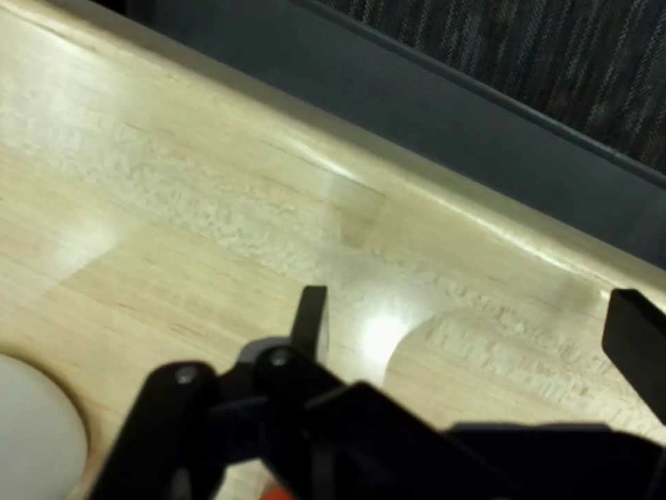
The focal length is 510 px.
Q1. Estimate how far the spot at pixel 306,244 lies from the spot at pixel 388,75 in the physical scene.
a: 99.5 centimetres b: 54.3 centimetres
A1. a

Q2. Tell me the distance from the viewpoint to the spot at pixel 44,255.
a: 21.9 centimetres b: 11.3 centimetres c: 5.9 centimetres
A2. a

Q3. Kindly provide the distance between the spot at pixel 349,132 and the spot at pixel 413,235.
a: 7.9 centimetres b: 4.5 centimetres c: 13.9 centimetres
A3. b

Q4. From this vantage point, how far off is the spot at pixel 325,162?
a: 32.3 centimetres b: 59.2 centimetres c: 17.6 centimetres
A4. c

